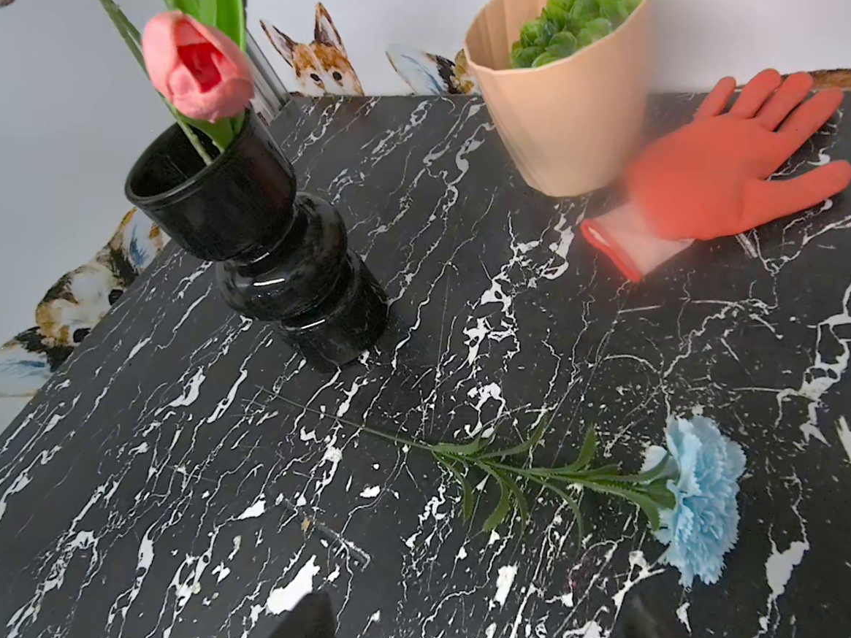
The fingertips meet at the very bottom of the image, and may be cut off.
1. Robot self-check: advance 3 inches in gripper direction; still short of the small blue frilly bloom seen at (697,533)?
Yes
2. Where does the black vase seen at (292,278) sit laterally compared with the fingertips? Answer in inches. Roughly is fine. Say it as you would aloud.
Left five inches
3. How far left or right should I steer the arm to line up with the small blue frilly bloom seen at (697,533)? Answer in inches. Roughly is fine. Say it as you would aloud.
Right four inches
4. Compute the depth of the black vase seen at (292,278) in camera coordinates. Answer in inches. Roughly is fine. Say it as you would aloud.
Thirteen inches
